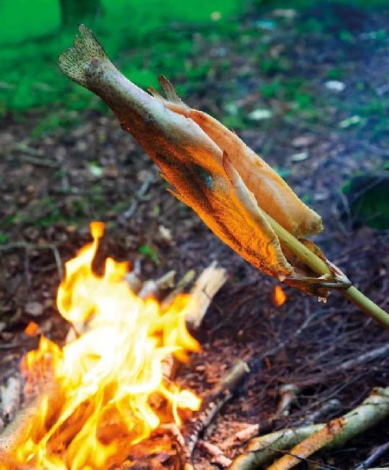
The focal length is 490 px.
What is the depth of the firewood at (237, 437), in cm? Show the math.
Edges: (220, 448), (259, 425)
Actual size ~ 22.4 cm
Size in the image = sqrt((259 - 220)**2 + (448 - 425)**2) = 45 px
Distance = focal length * actual size / size in the image = 490 * 22.4 / 45 = 243.9 cm
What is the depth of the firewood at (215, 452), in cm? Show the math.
Edges: (200, 440), (227, 467)
Actual size ~ 18.1 cm
Size in the image = sqrt((227 - 200)**2 + (467 - 440)**2) = 38 px
Distance = focal length * actual size / size in the image = 490 * 18.1 / 38 = 233.4 cm
